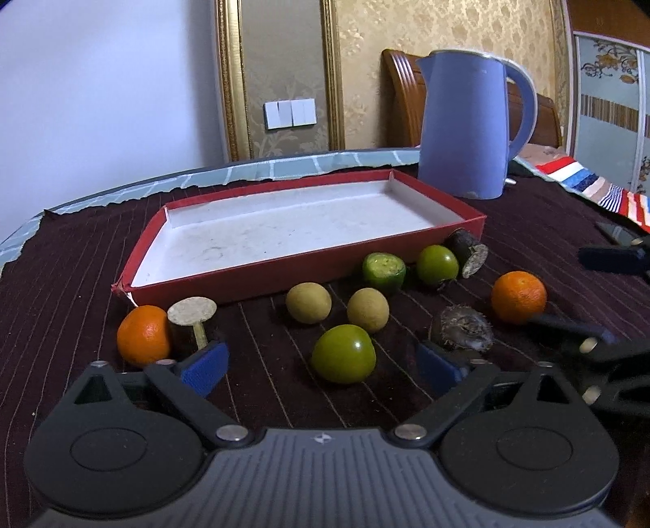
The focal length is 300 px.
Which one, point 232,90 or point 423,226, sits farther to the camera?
point 232,90

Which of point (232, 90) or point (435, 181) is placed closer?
point (435, 181)

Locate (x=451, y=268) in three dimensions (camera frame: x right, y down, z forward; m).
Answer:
(0.100, -0.001, 0.219)

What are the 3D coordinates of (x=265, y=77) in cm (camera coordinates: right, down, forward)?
(-17.7, -60.3, 80.6)

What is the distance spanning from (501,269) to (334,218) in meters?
0.190

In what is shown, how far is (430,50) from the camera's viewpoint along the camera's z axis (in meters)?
1.048

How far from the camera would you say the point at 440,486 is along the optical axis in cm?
4.2

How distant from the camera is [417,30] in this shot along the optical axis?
38.37 inches

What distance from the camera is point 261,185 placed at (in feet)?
1.213

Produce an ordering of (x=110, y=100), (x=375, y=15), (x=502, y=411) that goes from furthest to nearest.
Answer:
1. (x=375, y=15)
2. (x=110, y=100)
3. (x=502, y=411)

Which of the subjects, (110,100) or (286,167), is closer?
(286,167)

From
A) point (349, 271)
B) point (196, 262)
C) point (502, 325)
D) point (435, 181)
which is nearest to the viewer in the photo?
point (502, 325)

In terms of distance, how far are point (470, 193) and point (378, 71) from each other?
0.896m

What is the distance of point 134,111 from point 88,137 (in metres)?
0.178

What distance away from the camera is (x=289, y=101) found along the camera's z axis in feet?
2.858

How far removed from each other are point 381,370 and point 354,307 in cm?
4.4

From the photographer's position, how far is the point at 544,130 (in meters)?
1.600

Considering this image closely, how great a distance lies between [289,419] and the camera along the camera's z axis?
0.140m

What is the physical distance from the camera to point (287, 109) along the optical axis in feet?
2.890

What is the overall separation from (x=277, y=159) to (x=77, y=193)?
733 millimetres

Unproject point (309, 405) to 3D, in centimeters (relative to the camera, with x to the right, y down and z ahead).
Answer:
(-0.7, 7.1, 14.8)

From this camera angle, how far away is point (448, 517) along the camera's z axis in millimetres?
34

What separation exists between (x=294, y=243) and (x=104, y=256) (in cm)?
24.8
